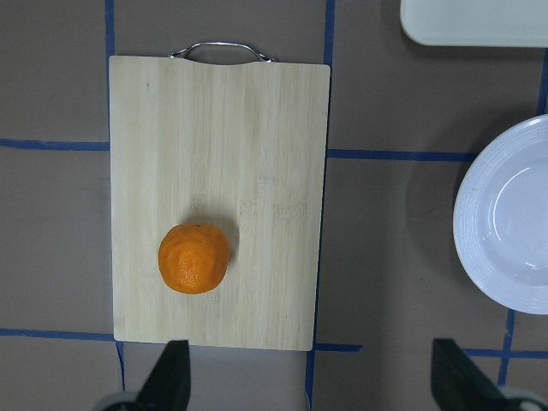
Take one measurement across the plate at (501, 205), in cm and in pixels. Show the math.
Real size ≈ 18.6 cm
Edges: (500, 135), (500, 303)
Size in the image = 303 − 135 = 168 px
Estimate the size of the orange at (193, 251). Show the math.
Real size ≈ 7.3 cm
Edges: (193, 223), (193, 294)
Size in the image = 294 − 223 = 71 px
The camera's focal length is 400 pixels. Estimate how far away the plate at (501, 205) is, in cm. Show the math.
Distance = focal length × real size ÷ size in the image = 400 × 18.6 ÷ 168 = 44.3 cm
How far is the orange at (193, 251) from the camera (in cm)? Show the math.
Distance = focal length × real size ÷ size in the image = 400 × 7.3 ÷ 71 = 41.1 cm
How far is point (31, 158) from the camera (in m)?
0.466
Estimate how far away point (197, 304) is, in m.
0.479
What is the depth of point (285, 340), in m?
0.484
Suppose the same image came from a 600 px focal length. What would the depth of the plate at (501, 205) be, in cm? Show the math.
Distance = focal length × real size ÷ size in the image = 600 × 18.6 ÷ 168 = 66.4 cm
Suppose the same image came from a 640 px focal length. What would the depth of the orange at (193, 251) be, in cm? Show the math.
Distance = focal length × real size ÷ size in the image = 640 × 7.3 ÷ 71 = 65.8 cm
